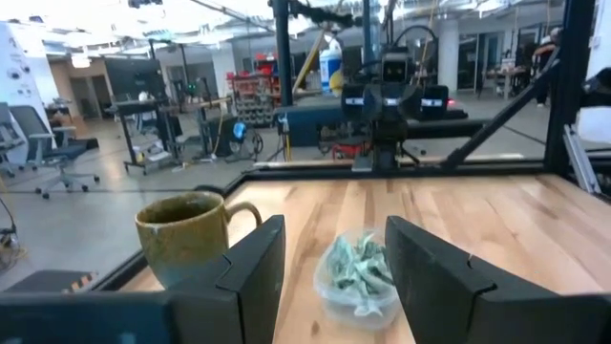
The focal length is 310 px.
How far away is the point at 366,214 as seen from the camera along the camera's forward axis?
44.5 centimetres

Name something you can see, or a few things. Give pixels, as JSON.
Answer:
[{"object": "sachets", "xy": [358, 266]}]

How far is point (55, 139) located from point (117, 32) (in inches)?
60.56

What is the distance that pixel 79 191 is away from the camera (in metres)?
3.002

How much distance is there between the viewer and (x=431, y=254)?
75 millimetres

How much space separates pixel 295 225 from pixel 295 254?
68 millimetres

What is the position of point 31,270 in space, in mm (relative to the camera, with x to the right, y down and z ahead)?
(-1692, 587, 1874)

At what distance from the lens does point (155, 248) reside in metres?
0.314

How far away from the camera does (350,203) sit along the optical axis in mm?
481

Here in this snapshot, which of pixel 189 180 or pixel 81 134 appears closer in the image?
pixel 189 180

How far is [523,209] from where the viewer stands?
1.341ft

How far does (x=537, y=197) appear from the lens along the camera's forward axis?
17.09 inches

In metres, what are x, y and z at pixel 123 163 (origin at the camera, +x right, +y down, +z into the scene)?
(-2.162, -0.130, 3.596)

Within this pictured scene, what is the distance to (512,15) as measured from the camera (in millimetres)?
3419

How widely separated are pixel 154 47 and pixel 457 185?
427.7 centimetres

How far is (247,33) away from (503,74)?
3.108m

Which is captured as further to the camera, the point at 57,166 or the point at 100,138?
the point at 100,138
